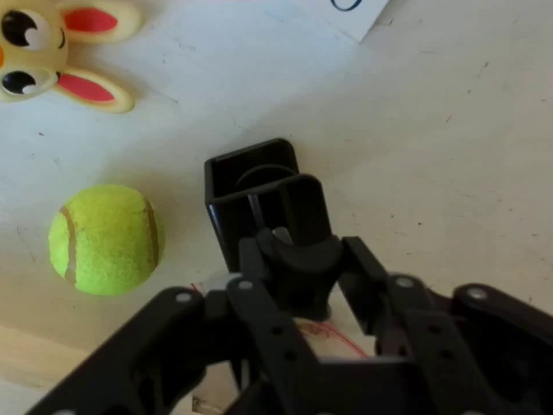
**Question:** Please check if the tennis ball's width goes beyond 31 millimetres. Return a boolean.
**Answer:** True

